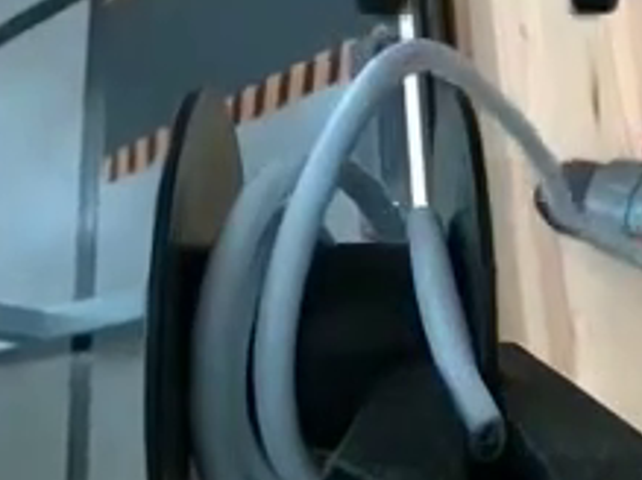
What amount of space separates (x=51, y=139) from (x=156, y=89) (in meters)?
0.40

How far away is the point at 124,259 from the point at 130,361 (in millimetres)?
231

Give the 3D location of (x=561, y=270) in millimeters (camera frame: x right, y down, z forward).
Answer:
(136, 17, 529)

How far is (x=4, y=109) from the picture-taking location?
2616 millimetres

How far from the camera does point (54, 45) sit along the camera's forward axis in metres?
2.52

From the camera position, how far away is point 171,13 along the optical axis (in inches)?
87.04

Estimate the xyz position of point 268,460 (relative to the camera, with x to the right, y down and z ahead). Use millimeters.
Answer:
(-6, 27, 116)

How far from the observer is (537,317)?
0.53 m

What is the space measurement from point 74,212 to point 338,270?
2.25 m

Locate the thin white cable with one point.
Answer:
(282, 317)

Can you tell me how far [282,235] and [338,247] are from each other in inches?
0.41

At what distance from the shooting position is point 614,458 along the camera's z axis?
7.3 cm

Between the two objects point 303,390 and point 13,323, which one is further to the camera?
point 13,323

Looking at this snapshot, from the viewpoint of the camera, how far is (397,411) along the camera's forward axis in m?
0.09

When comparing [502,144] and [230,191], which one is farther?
[502,144]

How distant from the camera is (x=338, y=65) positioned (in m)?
1.81

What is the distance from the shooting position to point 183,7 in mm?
2179
